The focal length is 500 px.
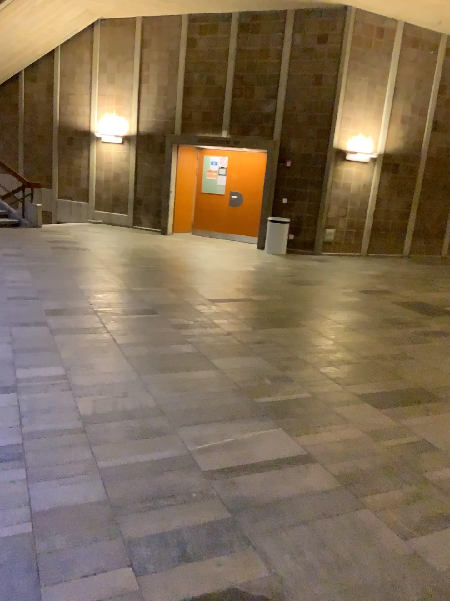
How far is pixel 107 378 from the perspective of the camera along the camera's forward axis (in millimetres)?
3281

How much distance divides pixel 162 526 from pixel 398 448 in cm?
142

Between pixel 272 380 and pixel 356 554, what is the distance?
1.68 m

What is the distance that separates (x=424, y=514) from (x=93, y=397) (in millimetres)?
1879

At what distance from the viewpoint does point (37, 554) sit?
173 cm

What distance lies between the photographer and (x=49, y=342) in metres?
3.82

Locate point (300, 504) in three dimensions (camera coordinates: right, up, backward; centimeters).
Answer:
(33, -91, -215)

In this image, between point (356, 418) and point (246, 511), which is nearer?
point (246, 511)

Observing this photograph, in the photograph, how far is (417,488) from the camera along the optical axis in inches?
92.7

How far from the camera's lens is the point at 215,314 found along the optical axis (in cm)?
496

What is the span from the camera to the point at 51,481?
2.14 meters

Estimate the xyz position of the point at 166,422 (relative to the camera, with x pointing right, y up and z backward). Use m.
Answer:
(-0.32, -0.71, -2.76)

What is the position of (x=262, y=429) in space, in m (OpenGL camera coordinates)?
(0.22, -0.76, -2.78)

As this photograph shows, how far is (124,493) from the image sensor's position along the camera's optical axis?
6.91 feet

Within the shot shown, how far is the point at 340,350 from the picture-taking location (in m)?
4.25

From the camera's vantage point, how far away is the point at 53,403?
2846 millimetres

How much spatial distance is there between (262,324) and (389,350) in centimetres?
117

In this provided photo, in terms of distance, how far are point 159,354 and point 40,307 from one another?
1.57m

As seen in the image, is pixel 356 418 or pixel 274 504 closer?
pixel 274 504

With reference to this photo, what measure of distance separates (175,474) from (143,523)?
14.5 inches
